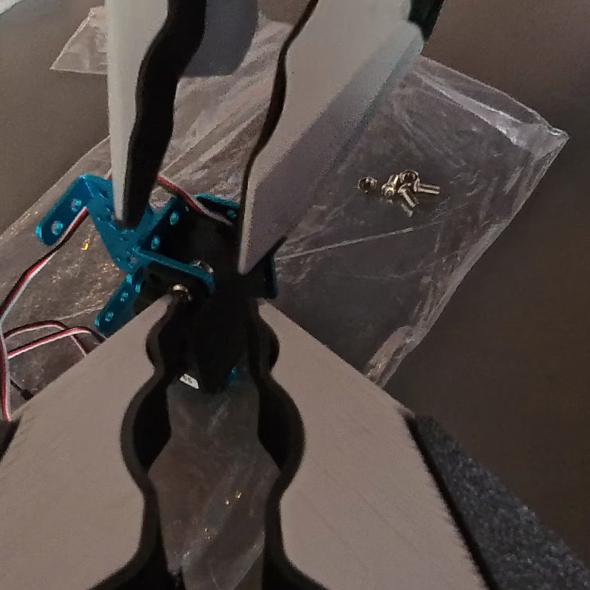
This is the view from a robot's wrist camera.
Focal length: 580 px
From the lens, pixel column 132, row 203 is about 15 cm away.
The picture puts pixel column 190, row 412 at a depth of 19 cm.
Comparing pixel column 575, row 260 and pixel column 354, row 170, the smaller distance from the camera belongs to pixel column 575, row 260.
